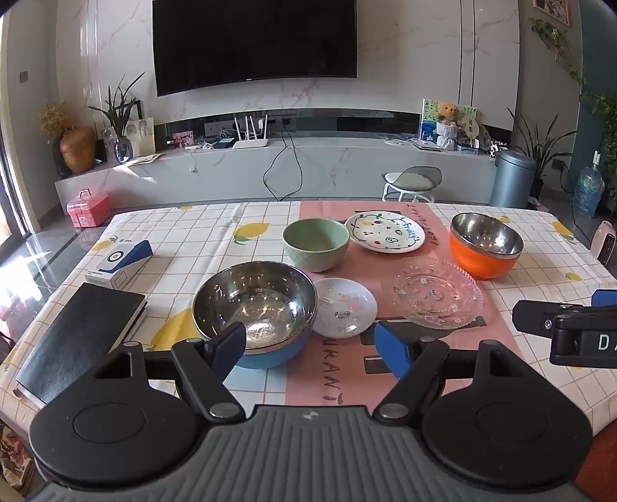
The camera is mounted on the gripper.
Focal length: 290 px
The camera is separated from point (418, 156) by 147.6 centimeters.
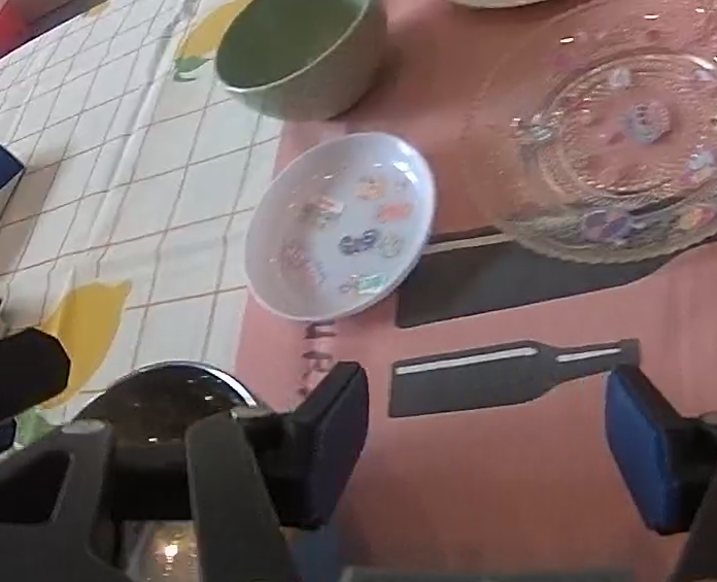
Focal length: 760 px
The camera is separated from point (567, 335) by 28.2 centimeters.
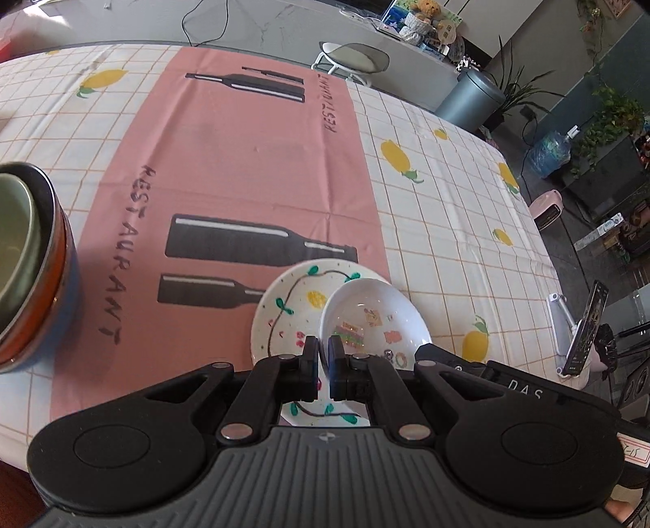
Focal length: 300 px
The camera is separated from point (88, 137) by 23.1 centimeters.
